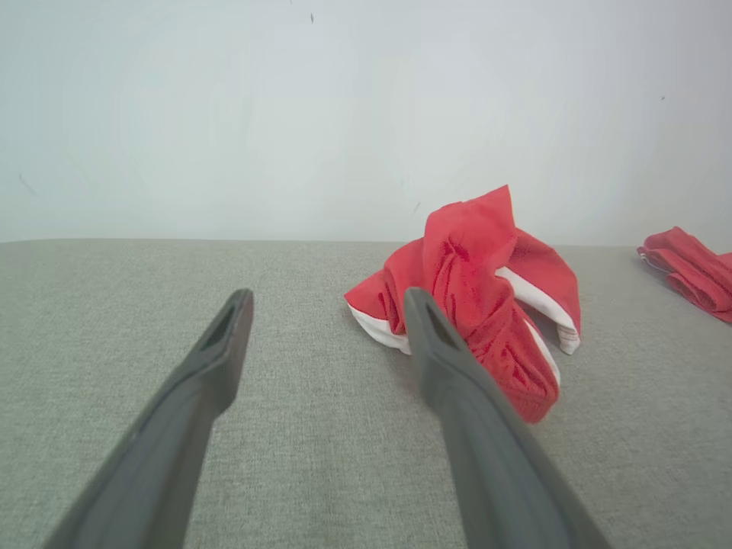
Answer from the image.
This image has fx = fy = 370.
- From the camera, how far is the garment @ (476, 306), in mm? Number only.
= 210
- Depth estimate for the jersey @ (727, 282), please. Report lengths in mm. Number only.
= 393
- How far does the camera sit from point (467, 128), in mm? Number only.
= 588
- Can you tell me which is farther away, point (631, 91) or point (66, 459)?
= point (631, 91)
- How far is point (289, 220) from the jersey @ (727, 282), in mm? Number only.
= 532
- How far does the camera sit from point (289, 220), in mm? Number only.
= 590
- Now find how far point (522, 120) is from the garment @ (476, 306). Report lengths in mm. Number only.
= 498
